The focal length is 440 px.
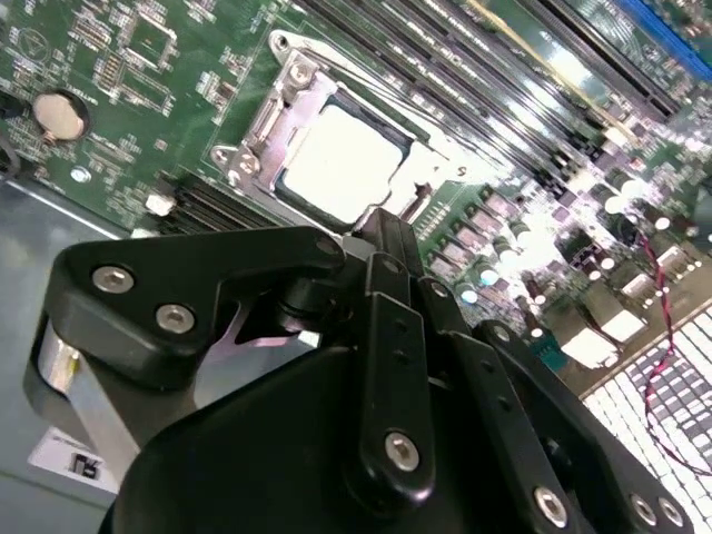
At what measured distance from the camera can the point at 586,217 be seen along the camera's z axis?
0.214m

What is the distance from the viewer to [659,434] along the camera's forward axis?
185 mm

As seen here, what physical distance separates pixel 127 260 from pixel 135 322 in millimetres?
15

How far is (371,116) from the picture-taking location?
18.7 centimetres

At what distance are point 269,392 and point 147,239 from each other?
0.040m

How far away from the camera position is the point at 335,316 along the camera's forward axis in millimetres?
115

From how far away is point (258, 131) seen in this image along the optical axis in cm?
19.1

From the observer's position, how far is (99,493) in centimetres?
13.6

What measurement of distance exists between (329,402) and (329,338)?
3.5 cm

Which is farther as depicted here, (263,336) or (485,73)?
(485,73)

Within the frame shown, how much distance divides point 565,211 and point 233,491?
0.661 feet

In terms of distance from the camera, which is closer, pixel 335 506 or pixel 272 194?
pixel 335 506

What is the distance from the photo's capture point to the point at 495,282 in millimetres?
234

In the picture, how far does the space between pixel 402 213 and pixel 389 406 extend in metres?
0.148

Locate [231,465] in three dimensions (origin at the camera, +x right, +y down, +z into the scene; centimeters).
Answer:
(-1.7, 2.7, 5.9)

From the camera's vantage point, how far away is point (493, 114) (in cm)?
18.8

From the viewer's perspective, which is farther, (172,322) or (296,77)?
(296,77)

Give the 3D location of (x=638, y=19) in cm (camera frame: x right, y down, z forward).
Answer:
(11.0, -9.4, 16.8)

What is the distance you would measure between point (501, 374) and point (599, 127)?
0.449 ft

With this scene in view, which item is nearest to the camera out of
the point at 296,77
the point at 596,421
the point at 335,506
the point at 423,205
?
the point at 335,506

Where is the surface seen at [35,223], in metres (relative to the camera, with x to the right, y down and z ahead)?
(-0.145, -0.018, 0.197)

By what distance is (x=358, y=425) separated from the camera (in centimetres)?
6.7

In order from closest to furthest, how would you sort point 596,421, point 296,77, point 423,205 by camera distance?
point 596,421
point 296,77
point 423,205
